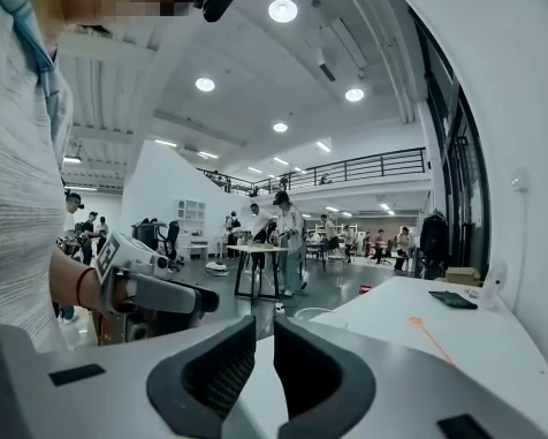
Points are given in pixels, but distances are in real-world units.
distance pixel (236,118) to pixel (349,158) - 4.04 metres.
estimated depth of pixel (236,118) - 5.52 metres.
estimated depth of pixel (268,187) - 6.84 metres.
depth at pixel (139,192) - 3.79 metres.
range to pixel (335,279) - 3.42 metres.
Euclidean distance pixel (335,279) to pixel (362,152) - 4.14 metres.
